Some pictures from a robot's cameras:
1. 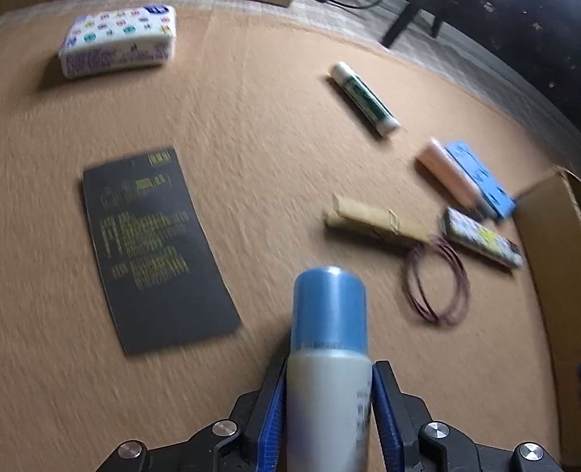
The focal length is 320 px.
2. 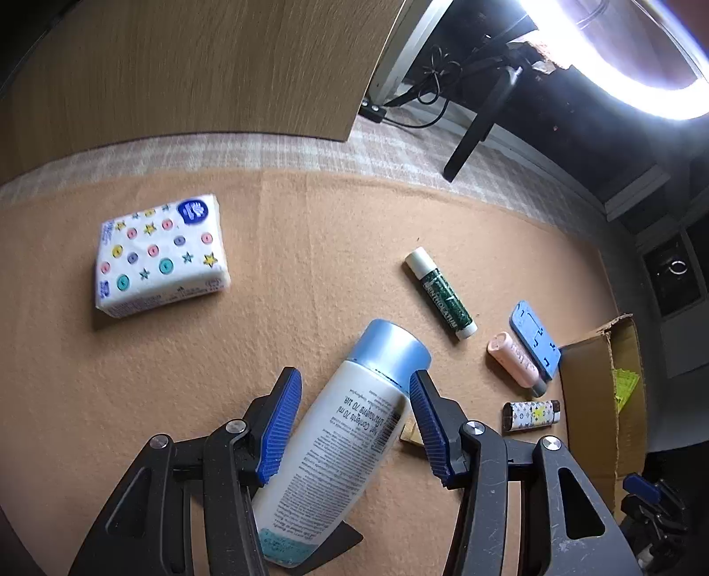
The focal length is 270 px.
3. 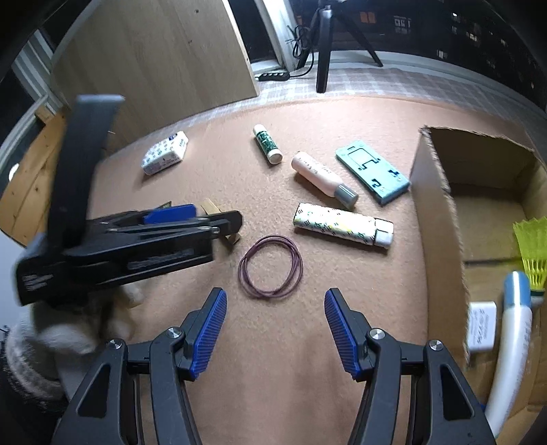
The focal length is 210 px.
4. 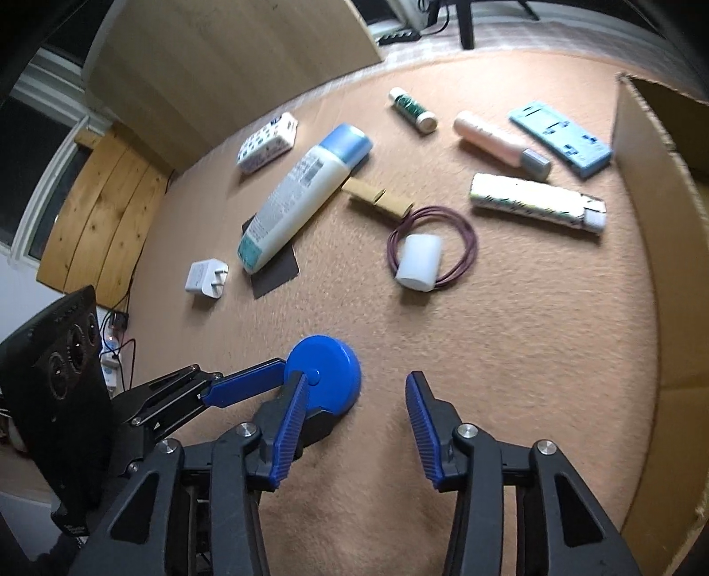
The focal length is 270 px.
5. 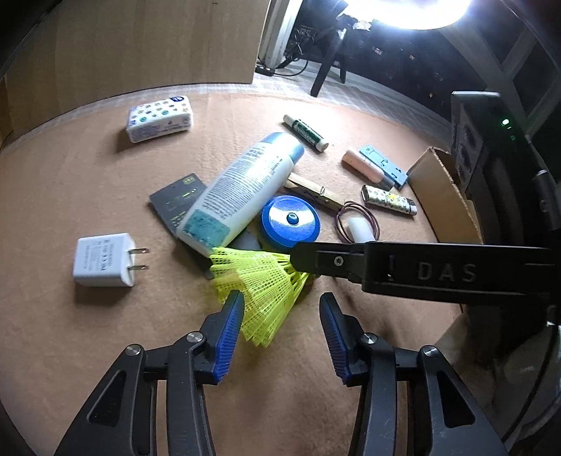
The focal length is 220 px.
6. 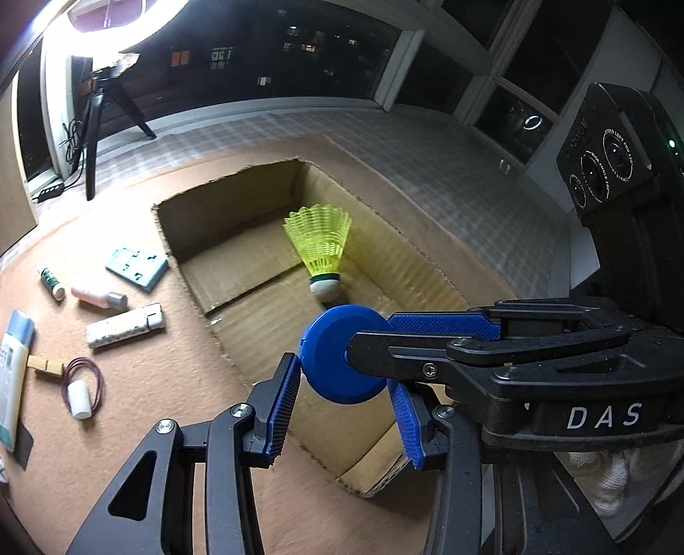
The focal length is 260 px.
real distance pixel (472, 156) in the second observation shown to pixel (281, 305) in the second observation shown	0.320 m.
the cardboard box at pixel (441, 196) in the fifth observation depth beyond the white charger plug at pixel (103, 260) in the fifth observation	0.107 m.
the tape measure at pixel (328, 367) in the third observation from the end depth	0.147 m.
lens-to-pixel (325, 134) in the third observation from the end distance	0.235 m.
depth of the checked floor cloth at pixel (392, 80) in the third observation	0.249 m.
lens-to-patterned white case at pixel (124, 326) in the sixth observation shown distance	0.158 m.
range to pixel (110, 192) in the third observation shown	0.336 m.
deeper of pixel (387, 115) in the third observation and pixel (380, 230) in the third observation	Pixel (387, 115) in the third observation.
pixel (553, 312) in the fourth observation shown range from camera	0.107 m.
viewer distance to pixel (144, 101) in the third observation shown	0.322 m.
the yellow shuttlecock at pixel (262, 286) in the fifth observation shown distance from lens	0.120 m.
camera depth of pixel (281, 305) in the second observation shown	0.148 m.
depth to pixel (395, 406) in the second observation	0.121 m.
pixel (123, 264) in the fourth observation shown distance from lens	0.479 m.
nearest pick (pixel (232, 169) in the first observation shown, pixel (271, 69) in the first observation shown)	Pixel (232, 169) in the first observation shown.
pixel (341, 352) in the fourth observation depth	0.146 m.
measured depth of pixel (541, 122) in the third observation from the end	0.122 m.
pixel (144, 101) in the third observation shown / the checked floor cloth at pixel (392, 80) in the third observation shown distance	0.497 m.
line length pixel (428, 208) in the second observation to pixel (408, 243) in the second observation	0.049 m.
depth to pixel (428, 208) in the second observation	0.220 m.
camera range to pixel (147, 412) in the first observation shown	0.099 m.
